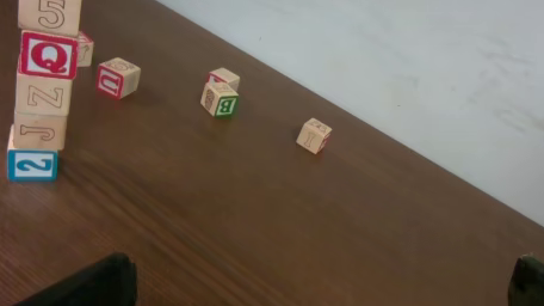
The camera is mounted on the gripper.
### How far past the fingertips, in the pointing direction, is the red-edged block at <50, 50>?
about 17.0 cm

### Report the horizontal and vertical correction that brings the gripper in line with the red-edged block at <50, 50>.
left by 17.3 cm / up by 1.7 cm

